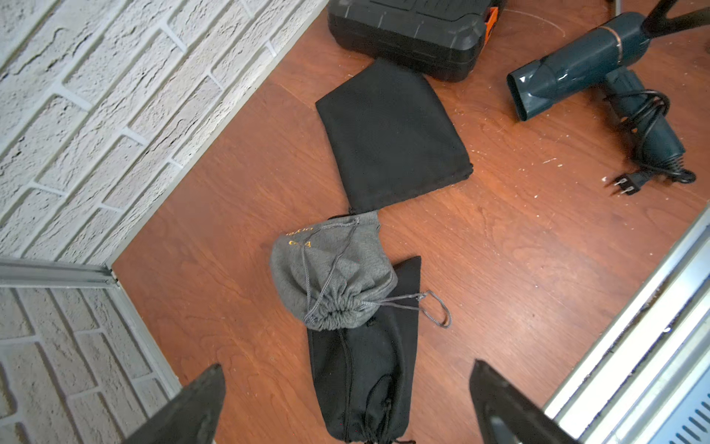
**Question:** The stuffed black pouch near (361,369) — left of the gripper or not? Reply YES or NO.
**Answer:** NO

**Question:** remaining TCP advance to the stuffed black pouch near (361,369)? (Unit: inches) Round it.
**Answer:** 5 in

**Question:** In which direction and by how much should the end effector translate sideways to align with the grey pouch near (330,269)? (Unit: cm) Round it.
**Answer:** left 2 cm

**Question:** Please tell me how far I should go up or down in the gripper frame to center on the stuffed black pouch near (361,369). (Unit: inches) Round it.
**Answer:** down 8 in

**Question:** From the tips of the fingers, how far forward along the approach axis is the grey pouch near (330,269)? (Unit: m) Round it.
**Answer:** 0.16 m

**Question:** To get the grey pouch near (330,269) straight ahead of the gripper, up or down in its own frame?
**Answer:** down

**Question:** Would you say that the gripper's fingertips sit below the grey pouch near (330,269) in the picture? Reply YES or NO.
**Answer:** YES

